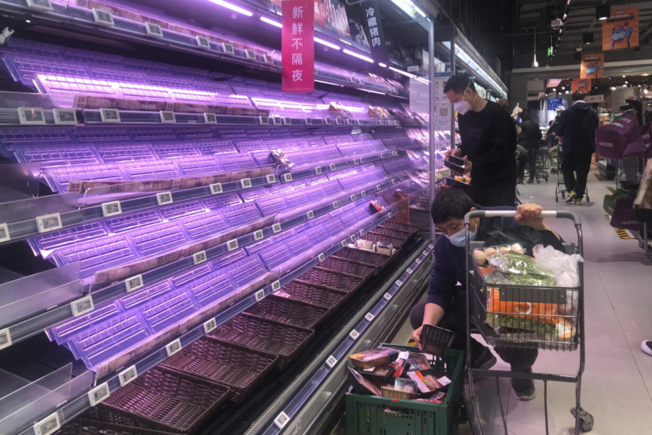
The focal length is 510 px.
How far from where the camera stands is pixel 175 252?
82.0 inches

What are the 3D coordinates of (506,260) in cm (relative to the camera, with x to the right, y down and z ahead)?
(74, 17, 211)

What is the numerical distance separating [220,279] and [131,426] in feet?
2.97

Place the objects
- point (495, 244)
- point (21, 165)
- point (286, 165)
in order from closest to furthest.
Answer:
point (21, 165)
point (495, 244)
point (286, 165)

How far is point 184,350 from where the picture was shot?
8.57ft

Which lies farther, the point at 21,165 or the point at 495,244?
the point at 495,244

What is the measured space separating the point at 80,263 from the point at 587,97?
106 ft

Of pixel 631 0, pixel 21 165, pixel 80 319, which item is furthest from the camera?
pixel 631 0

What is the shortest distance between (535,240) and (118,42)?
215 centimetres

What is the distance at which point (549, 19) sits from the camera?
13.5 meters

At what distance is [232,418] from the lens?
2133mm

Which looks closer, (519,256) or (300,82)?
(519,256)

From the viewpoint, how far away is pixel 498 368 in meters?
3.29

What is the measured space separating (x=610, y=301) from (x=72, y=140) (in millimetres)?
4448

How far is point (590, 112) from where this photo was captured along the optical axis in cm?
873

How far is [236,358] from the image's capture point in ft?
8.16

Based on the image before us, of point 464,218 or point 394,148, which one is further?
point 394,148

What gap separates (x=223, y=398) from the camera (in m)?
2.10

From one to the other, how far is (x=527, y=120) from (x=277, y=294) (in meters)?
9.90

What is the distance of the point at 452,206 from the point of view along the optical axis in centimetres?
263

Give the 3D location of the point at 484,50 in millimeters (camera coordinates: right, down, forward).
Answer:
(3564, -3737, 11516)

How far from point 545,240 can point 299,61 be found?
1.60 meters

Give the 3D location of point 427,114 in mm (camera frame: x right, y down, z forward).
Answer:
(1301, -1318, 6586)
